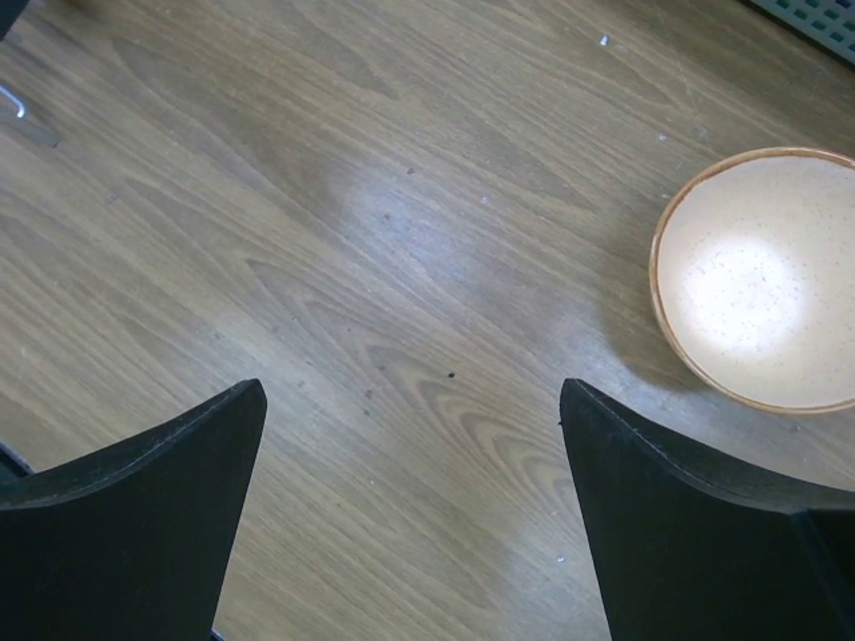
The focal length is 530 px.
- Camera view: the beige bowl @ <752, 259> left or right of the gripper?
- Right
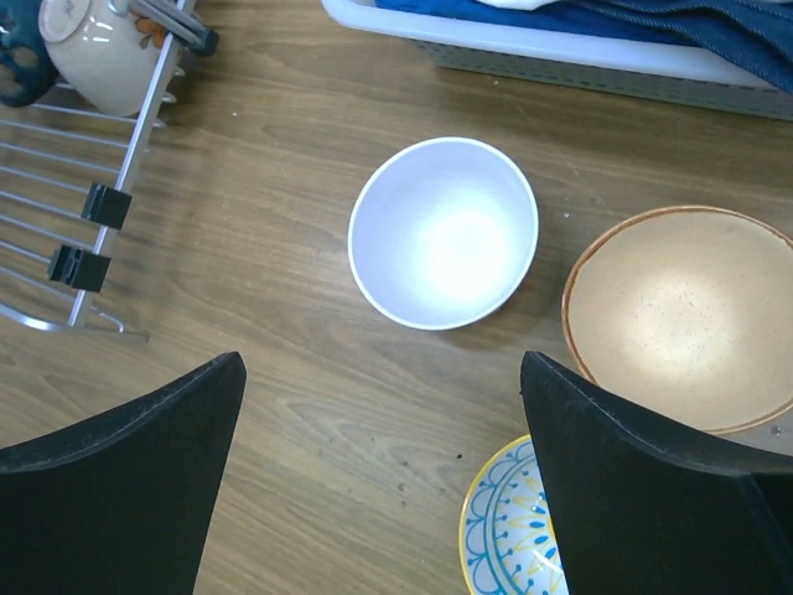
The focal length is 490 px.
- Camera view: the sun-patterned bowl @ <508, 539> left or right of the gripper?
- Right
